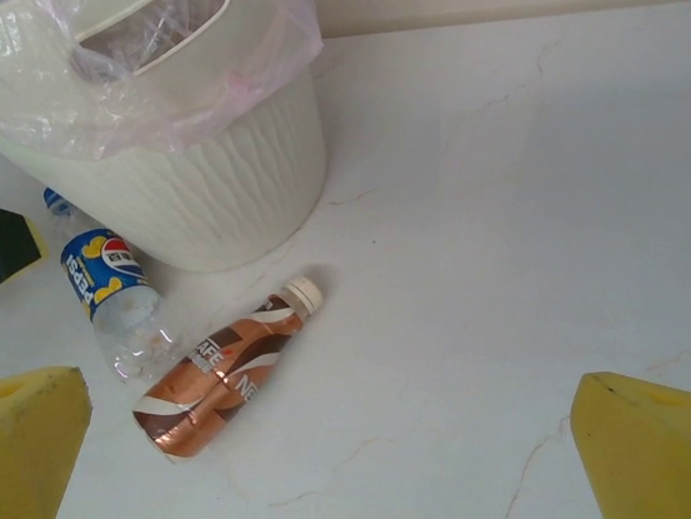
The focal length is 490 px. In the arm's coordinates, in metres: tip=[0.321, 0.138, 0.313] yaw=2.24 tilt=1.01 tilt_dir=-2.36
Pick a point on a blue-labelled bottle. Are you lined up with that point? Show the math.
Blue-labelled bottle: pixel (138, 343)
Going straight down, the gripper lands at: (405, 478)
Gap right in the picture ≈ -0.203 m
Gap up in the picture ≈ 0.095 m
Picture right, in the arm's axes = (cos(yaw), sin(yaw)) = (cos(2.24), sin(2.24)) = (-0.620, 0.784)
Picture up, in the arm's axes = (-sin(yaw), cos(yaw)) = (-0.784, -0.620)
Move = gap right × picture right + gap up × picture up = -0.203 × (-0.620, 0.784) + 0.095 × (-0.784, -0.620) = (0.051, -0.218) m
Goal = tip + move = (0.321, 0.138) + (0.051, -0.218) = (0.372, -0.080) m
Distance to move = √(0.051² + (-0.218)²) = 0.224 m
Lined up (within 0.02 m)? 0.224 ≥ 0.02, so no
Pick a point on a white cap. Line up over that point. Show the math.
White cap: pixel (304, 288)
Going straight down, the gripper lands at: (405, 478)
Gap right in the picture ≈ -0.069 m
Gap up in the picture ≈ 0.136 m
Picture right, in the arm's axes = (cos(yaw), sin(yaw)) = (cos(2.24), sin(2.24)) = (-0.620, 0.784)
Picture up, in the arm's axes = (-sin(yaw), cos(yaw)) = (-0.784, -0.620)
Move = gap right × picture right + gap up × picture up = -0.069 × (-0.620, 0.784) + 0.136 × (-0.784, -0.620) = (-0.064, -0.138) m
Goal = tip + move = (0.321, 0.138) + (-0.064, -0.138) = (0.257, 0.000) m
Distance to move = √((-0.064)² + (-0.138)²) = 0.152 m
Lined up already (within 0.02 m)? 0.152 ≥ 0.02, so no
